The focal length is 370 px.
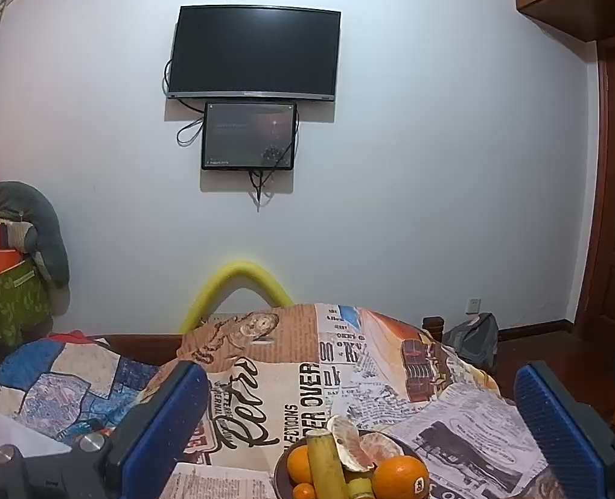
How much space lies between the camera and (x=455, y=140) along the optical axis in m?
1.708

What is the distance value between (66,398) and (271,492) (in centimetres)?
70.6

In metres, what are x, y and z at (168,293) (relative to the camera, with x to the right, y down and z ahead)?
(-0.654, 0.200, 1.647)

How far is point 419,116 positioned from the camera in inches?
65.26

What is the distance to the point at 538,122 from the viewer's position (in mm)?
1758

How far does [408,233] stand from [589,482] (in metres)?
1.781

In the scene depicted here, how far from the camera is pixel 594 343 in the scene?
5.851 feet

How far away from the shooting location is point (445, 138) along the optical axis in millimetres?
1699

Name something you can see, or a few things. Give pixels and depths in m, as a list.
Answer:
- TV (254, 51): 1.424 m
- newspaper-print cloth (266, 401): 0.635 m
- sticker (419, 484): 0.339 m
- yellow-green sugarcane-like stick (328, 476): 0.351 m

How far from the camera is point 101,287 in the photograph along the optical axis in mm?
1584

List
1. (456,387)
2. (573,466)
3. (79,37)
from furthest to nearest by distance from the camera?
(79,37)
(456,387)
(573,466)

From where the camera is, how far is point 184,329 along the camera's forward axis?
1.669 meters

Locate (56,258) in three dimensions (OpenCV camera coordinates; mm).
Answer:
(-1161, 31, 1419)

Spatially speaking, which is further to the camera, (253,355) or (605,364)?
(605,364)

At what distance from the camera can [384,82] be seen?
1.600 meters

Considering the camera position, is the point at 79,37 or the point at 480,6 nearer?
the point at 79,37

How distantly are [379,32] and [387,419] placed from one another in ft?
5.459

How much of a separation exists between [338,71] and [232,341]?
4.254 feet
